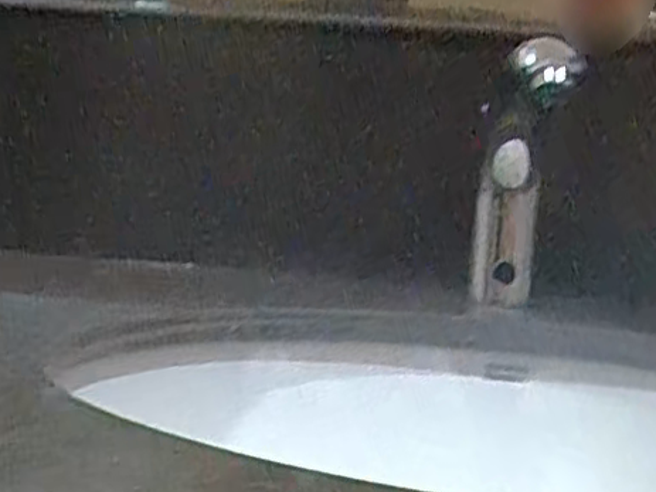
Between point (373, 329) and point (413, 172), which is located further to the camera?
point (413, 172)

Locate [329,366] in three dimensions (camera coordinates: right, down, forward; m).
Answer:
(0.001, 0.077, 0.552)

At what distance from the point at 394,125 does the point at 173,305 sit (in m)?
0.214

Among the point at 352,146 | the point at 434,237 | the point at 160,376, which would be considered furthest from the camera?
the point at 434,237

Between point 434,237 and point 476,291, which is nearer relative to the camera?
point 476,291

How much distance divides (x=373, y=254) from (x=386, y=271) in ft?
0.068

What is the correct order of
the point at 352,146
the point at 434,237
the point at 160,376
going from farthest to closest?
the point at 434,237 → the point at 352,146 → the point at 160,376

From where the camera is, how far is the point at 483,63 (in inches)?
23.88

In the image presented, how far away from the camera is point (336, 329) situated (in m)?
0.543

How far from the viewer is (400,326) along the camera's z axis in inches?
21.87

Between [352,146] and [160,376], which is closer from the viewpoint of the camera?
[160,376]

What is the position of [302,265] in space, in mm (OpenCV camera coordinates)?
(-20, 16, 685)

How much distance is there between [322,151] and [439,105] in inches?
3.64

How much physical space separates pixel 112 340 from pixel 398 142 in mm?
265

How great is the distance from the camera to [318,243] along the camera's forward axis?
26.10 inches

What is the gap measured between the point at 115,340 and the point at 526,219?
29.9 cm

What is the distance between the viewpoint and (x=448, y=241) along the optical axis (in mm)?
730

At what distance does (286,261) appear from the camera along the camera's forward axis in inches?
26.27

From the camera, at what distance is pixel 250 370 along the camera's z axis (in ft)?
1.759

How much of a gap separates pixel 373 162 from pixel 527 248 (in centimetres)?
13.0

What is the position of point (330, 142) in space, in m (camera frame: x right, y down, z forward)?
(0.002, -0.072, 0.607)

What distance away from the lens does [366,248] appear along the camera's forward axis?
0.695 meters

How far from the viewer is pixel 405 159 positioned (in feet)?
2.154
